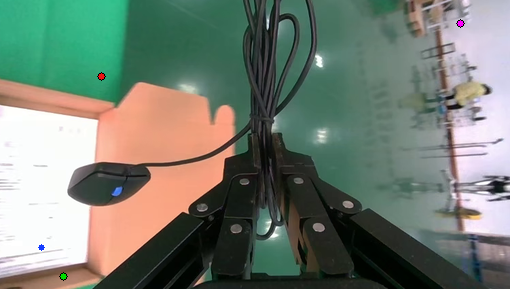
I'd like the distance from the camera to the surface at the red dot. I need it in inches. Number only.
18.4
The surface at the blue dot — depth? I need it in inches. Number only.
15.0
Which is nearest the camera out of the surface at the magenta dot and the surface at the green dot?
surface at the green dot
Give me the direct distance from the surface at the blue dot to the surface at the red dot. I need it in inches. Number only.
10.3
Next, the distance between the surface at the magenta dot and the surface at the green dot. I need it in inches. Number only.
203.7
